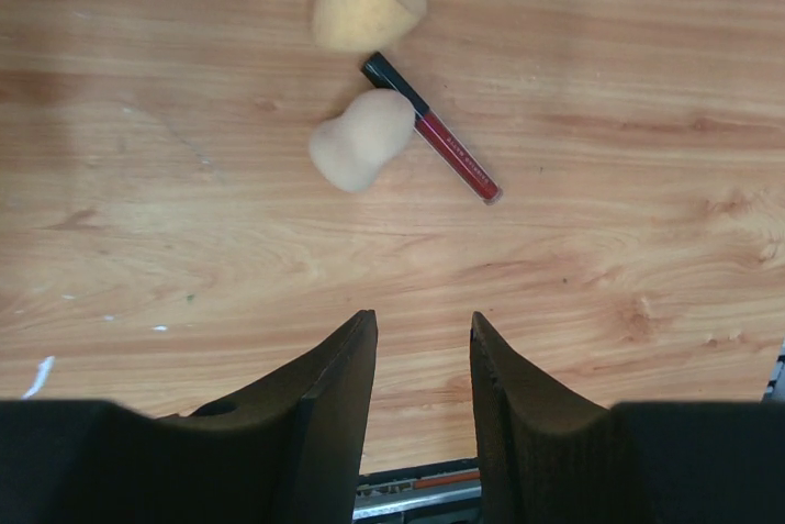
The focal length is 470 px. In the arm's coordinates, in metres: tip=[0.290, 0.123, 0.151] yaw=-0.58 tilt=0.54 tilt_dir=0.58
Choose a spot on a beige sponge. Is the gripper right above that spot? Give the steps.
Beige sponge: at (359, 142)
Going straight down, the gripper lands at: (373, 210)
Gap right in the image ≈ -0.008 m
Gap up in the image ≈ 0.044 m
Image right, in the arm's axes = (cos(yaw), sin(yaw)) = (cos(-0.58), sin(-0.58)) = (0.836, -0.548)
Image up, in the arm's axes = (-sin(yaw), cos(yaw)) = (0.548, 0.836)
Move = gap right · image right + gap up · image up = -0.008 · (0.836, -0.548) + 0.044 · (0.548, 0.836) = (0.017, 0.041) m
Goal = tip + move = (0.290, 0.123) + (0.017, 0.041) = (0.307, 0.164) m
Distance to move = √(0.017² + 0.041²) = 0.044 m
Lined up (within 0.02 m)? 0.044 ≥ 0.02, so no
